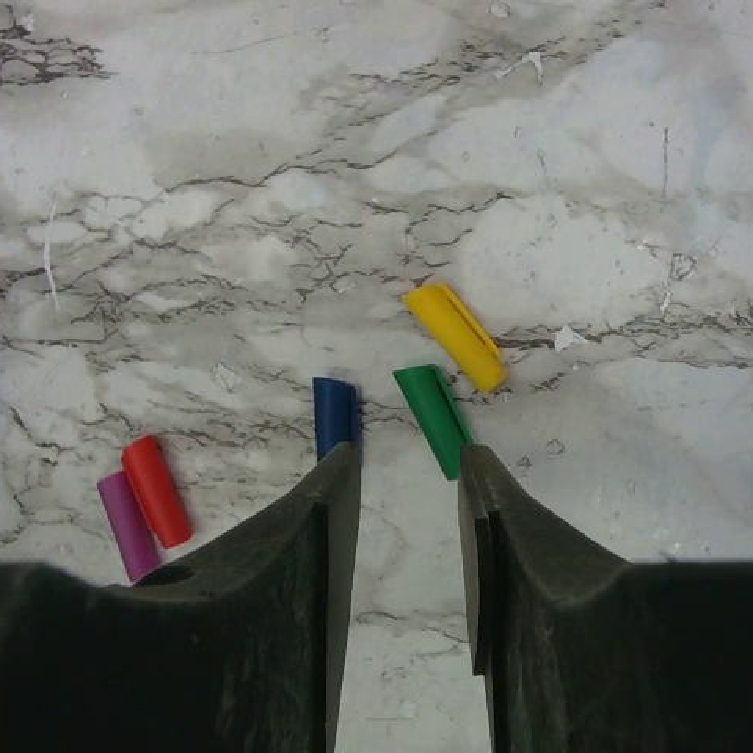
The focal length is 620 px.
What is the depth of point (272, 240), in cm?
21.7
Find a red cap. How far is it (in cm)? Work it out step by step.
Pixel: (143, 461)
Opposite edges: (135, 441), (176, 545)
Size in the image = sqrt((176 - 135)^2 + (545 - 441)^2) = 112 px
Actual size ≈ 4.1 cm
Distance = focal length * actual size / size in the image = 620 * 4.1 / 112 = 22.7 cm
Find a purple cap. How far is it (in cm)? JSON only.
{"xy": [140, 556], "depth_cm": 23.0}
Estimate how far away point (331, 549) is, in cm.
10.3
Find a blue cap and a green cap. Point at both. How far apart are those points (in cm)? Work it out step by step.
Blue cap: at (334, 399), depth ≈ 21.1 cm
Green cap: at (425, 388), depth ≈ 20.5 cm
Difference across the image ≈ 3.1 cm
Depth difference = 21.1 - 20.5 = 0.6 cm
Distance = sqrt(difference across the image^2 + depth difference^2) = sqrt(3.1^2 + 0.6^2) = 3.2 cm
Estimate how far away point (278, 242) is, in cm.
21.7
